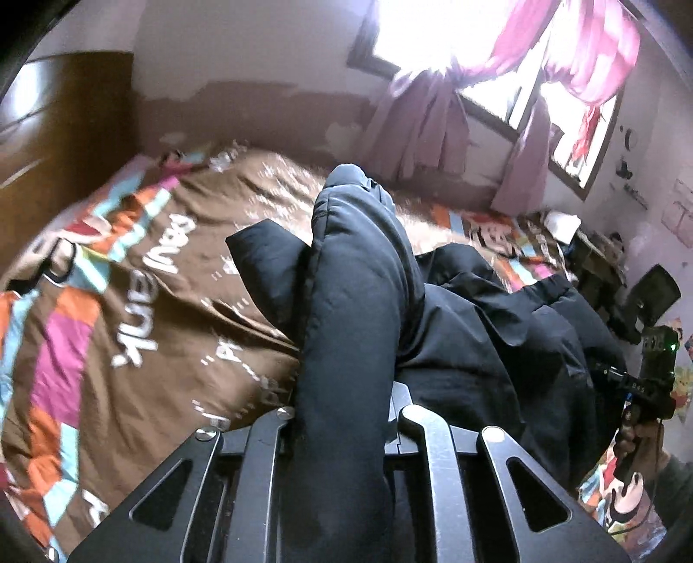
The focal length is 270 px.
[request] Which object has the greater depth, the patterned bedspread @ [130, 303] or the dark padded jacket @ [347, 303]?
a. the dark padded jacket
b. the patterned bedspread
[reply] b
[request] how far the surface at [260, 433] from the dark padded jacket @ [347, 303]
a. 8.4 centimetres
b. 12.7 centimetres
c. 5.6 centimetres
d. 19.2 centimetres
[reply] c
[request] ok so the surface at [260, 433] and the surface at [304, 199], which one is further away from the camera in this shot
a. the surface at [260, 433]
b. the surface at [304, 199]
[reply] b
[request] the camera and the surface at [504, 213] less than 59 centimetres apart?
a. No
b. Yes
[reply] a
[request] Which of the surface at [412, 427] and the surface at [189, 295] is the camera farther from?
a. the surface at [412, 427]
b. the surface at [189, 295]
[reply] b
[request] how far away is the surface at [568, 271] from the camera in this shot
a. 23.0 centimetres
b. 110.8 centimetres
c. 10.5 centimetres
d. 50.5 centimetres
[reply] b
